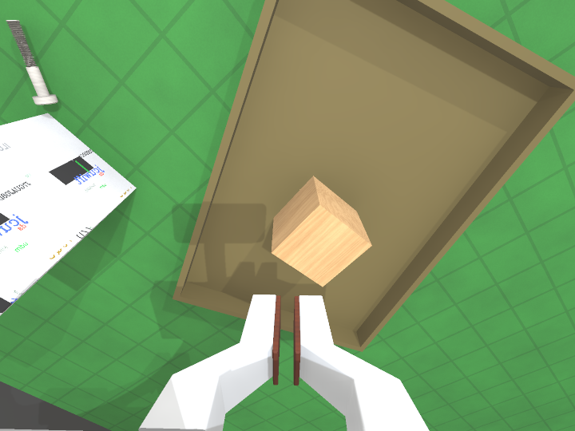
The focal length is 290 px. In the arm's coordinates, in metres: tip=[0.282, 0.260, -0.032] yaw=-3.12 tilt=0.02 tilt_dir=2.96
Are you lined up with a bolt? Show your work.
Bolt: pixel (31, 66)
Where the gripper would land: (286, 238)
Error right in the picture ~ -0.144 m
Error up in the picture ~ 0.088 m
Picture right, in the arm's axes = (cos(yaw), sin(yaw)) = (cos(-3.12), sin(-3.12)) = (-1.000, -0.022)
Picture up, in the arm's axes = (-sin(yaw), cos(yaw)) = (0.022, -1.000)
Move = error right * picture right + error up * picture up = -0.144 * (-1.000, -0.022) + 0.088 * (0.022, -1.000) = (0.146, -0.085) m
New position = tip + move = (0.282, 0.260) + (0.146, -0.085) = (0.428, 0.175) m
Distance to move = sqrt(0.146**2 + (-0.085)**2) = 0.169 m
Lined up (within 0.02 m)? 0.169 >= 0.02, so no
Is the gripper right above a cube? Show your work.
Cube: pixel (318, 233)
Where the gripper would land: (286, 238)
Error right in the picture ~ 0.019 m
Error up in the picture ~ 0.004 m
Picture right, in the arm's axes = (cos(yaw), sin(yaw)) = (cos(-3.12), sin(-3.12)) = (-1.000, -0.022)
Picture up, in the arm's axes = (-sin(yaw), cos(yaw)) = (0.022, -1.000)
Move = error right * picture right + error up * picture up = 0.019 * (-1.000, -0.022) + 0.004 * (0.022, -1.000) = (-0.019, -0.004) m
New position = tip + move = (0.282, 0.260) + (-0.019, -0.004) = (0.263, 0.256) m
Distance to move = sqrt((-0.019)**2 + (-0.004)**2) = 0.019 m
Lined up (within 0.02 m)? 0.019 < 0.02, so yes
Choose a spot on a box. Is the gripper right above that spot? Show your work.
Box: pixel (48, 199)
Where the gripper would land: (286, 238)
Error right in the picture ~ -0.122 m
Error up in the picture ~ 0.030 m
Picture right, in the arm's axes = (cos(yaw), sin(yaw)) = (cos(-3.12), sin(-3.12)) = (-1.000, -0.022)
Picture up, in the arm's axes = (-sin(yaw), cos(yaw)) = (0.022, -1.000)
Move = error right * picture right + error up * picture up = -0.122 * (-1.000, -0.022) + 0.030 * (0.022, -1.000) = (0.123, -0.027) m
New position = tip + move = (0.282, 0.260) + (0.123, -0.027) = (0.405, 0.233) m
Distance to move = sqrt(0.123**2 + (-0.027)**2) = 0.126 m
Lined up (within 0.02 m)? 0.126 >= 0.02, so no
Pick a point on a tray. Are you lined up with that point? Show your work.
Tray: pixel (373, 138)
Where the gripper would land: (286, 238)
Error right in the picture ~ 0.056 m
Error up in the picture ~ 0.050 m
Picture right, in the arm's axes = (cos(yaw), sin(yaw)) = (cos(-3.12), sin(-3.12)) = (-1.000, -0.022)
Picture up, in the arm's axes = (-sin(yaw), cos(yaw)) = (0.022, -1.000)
Move = error right * picture right + error up * picture up = 0.056 * (-1.000, -0.022) + 0.050 * (0.022, -1.000) = (-0.055, -0.051) m
New position = tip + move = (0.282, 0.260) + (-0.055, -0.051) = (0.227, 0.209) m
Distance to move = sqrt((-0.055)**2 + (-0.051)**2) = 0.075 m
Lined up (within 0.02 m)? 0.075 >= 0.02, so no
